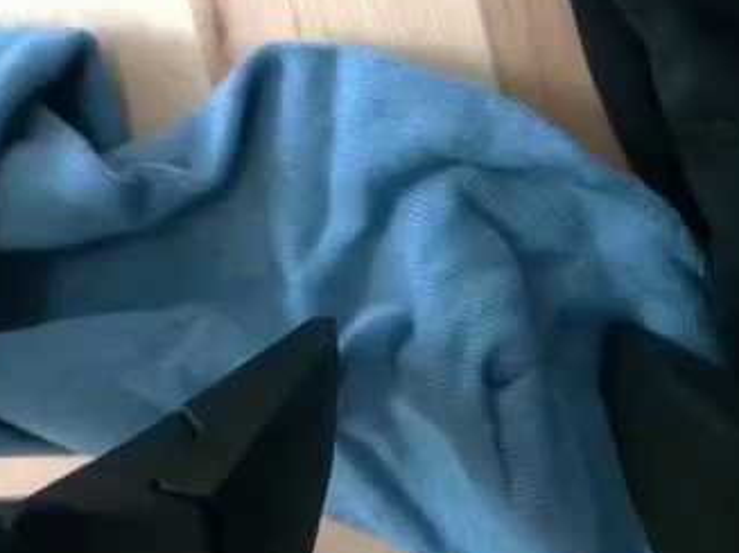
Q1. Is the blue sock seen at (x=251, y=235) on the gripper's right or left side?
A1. left

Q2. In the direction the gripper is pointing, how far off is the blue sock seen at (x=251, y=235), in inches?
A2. 0.4

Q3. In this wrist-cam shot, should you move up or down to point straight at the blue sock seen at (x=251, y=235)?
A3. up

